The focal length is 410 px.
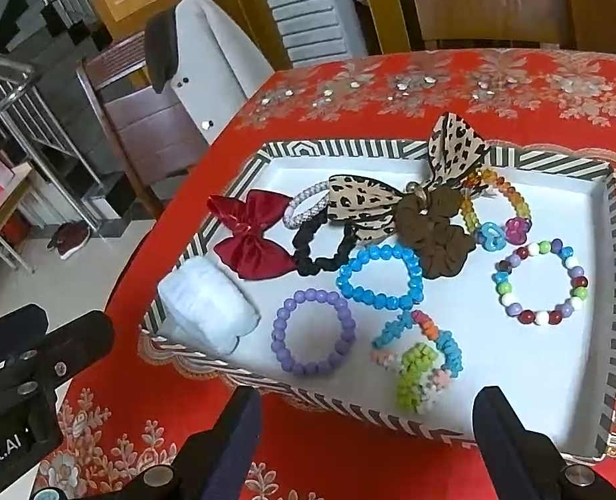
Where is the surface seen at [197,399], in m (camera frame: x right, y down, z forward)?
(-0.085, 0.109, 0.284)

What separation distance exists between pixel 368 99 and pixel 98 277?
69.37 inches

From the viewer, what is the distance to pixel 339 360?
10.29 inches

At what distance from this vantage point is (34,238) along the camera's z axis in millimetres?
2486

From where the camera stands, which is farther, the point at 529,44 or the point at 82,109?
the point at 82,109

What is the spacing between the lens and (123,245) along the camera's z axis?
6.322 feet

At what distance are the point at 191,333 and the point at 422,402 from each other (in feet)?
0.589

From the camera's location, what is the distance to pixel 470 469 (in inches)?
7.47

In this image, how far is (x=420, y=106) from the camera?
1.435ft

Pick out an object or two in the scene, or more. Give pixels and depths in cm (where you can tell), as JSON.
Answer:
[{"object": "multicoloured bead bracelet", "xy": [542, 279]}, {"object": "white fluffy band", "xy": [208, 307]}, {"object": "red bow", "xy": [251, 233], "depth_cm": 34.5}, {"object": "purple bead bracelet", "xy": [314, 332]}, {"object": "brown scrunchie", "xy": [440, 231], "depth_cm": 28.0}, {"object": "blue bead bracelet", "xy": [381, 276]}]

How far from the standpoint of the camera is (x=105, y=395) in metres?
0.320

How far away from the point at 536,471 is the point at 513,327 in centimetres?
18.3

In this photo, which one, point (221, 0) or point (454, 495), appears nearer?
point (454, 495)

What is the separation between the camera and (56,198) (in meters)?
2.140

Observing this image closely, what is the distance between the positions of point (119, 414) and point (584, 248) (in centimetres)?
38.9

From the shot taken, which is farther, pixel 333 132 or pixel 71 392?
pixel 333 132

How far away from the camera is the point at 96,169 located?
6.959 ft

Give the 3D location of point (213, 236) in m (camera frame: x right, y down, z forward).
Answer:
(-0.085, -0.013, 0.365)
